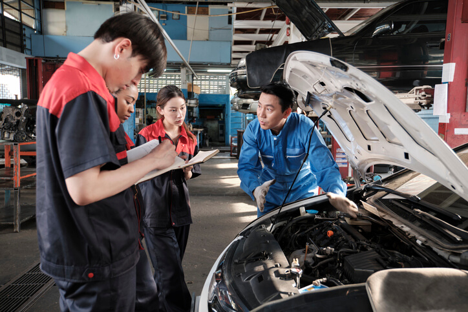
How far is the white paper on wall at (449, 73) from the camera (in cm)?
305.3
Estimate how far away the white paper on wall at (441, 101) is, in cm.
311.1
